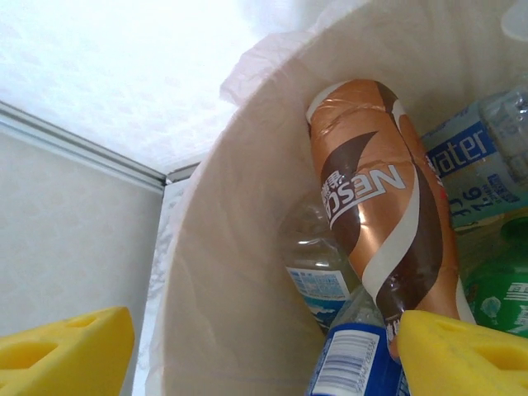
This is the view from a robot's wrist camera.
<question>How far must I translate sideways so my jaws align with the green bottle at pixel column 497, row 285, in centimeters? Reply in plain English.</question>
<answer>Centering the tool tip on the green bottle at pixel column 497, row 285 calls for a sideways translation of 11 centimetres right.</answer>
<question>Estimate how much forward motion is left before the fingertips come level with the green bottle at pixel column 497, row 285. In centimeters, please. Reply in plain English.</question>
<answer>Along where the gripper points, the separation between its tips and the green bottle at pixel column 497, row 285 is 5 centimetres.</answer>
